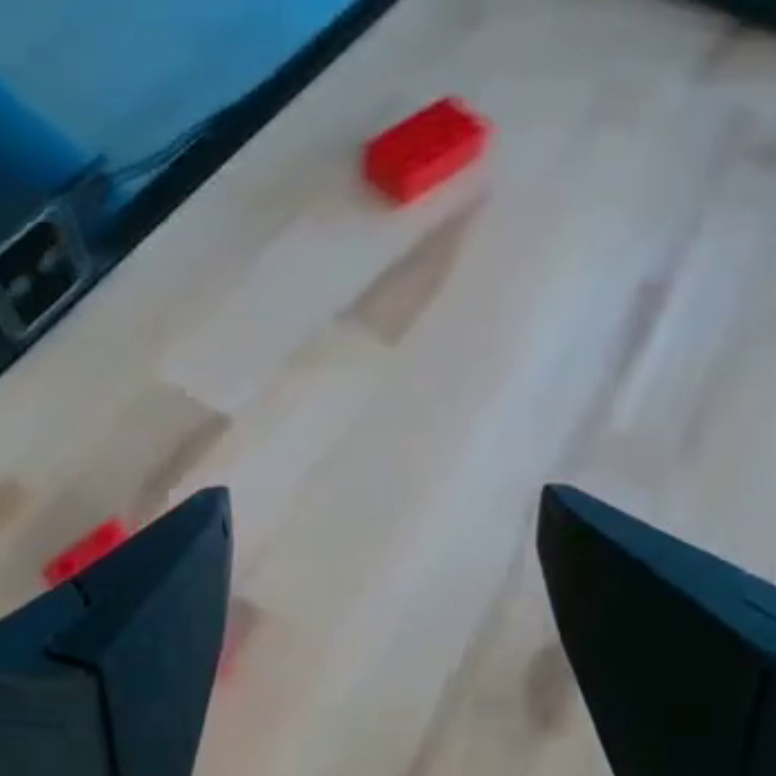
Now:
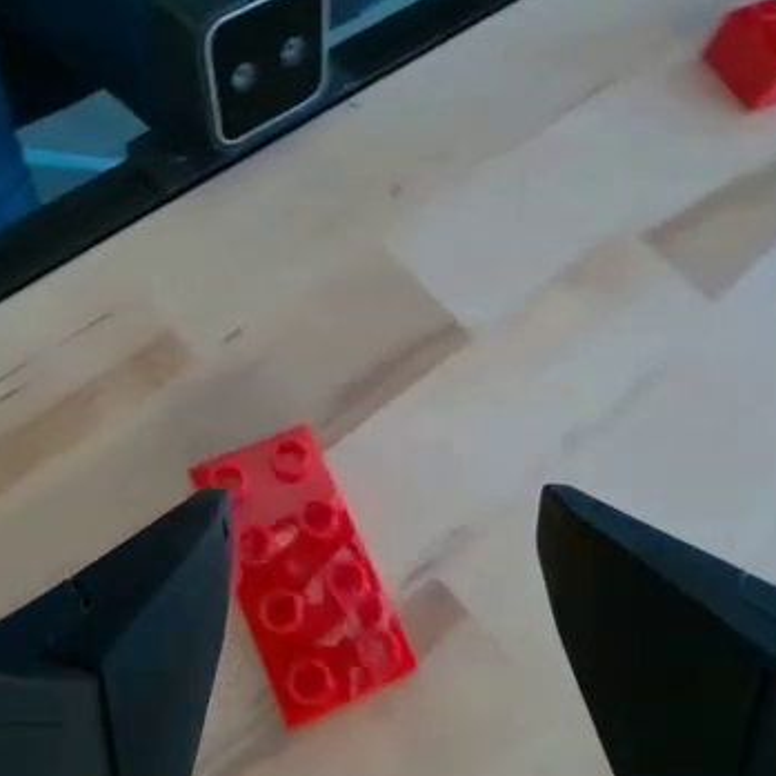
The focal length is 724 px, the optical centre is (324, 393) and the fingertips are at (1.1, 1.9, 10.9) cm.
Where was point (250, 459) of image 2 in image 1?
[78, 550]
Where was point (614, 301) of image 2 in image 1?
[326, 367]
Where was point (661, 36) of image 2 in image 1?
[327, 170]
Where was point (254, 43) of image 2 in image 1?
[19, 265]
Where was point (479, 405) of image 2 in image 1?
[245, 466]
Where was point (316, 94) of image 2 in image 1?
[80, 279]
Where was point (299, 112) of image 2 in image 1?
[70, 295]
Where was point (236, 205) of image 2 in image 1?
[40, 376]
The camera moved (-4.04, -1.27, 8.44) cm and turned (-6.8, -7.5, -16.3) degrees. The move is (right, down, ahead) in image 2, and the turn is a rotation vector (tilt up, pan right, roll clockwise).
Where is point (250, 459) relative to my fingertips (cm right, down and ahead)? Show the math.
In image 1: (78, 550)
Lens distortion: small
Corrected for the turn = (78, 550) rotated by (6.8, 7.5, 16.3) degrees = (161, 401)
Shift in x = 161 − 250 = -89 px
Pixels from centre = 161 − 324 = -163 px
Depth = (focal length × move right − pixels from centre × move ahead) ÷ shift = (724 × (-4.04) − (-163) × 8.44) ÷ (-89) = (-2924.96 − (-1375.72)) ÷ (-89) = -1549.24 ÷ (-89) = 17.4 cm
Right of the camera = (x − centre x) × depth ÷ focal length = (250 − 324) × 17.4 ÷ 724 = -1.8 cm
Down from the camera = (y − centre y) × depth ÷ focal length = (459 − 393) × 17.4 ÷ 724 = 1.6 cm
From the fingertips = (right, down, depth) − fingertips = (-1.8, 1.6, 17.4) − (1.1, 1.9, 10.9) = (-2.9, -0.3, 6.5) cm
Would the fingertips close on that exact spot? no
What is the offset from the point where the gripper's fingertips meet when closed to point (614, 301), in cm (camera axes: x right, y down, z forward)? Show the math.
In image 1: (326, 367)
Lens distortion: small
Corrected for the turn = (326, 367) rotated by (6.8, 7.5, 16.3) degrees = (440, 296)
Shift in x = 440 − 614 = -174 px
Pixels from centre = 440 − 324 = 116 px
Depth = (focal length × move right − pixels from centre × move ahead) ÷ shift = (724 × (-4.04) − 116 × 8.44) ÷ (-174) = (-2924.96 − 979.04) ÷ (-174) = -3904 ÷ (-174) = 22.4 cm
Right of the camera = (x − centre x) × depth ÷ focal length = (614 − 324) × 22.4 ÷ 724 = 9.0 cm
Down from the camera = (y − centre y) × depth ÷ focal length = (301 − 393) × 22.4 ÷ 724 = -2.8 cm
From the fingertips = (right, down, depth) − fingertips = (9.0, -2.8, 22.4) − (1.1, 1.9, 10.9) = (7.9, -4.7, 11.5) cm
Would the fingertips close on that exact spot? no
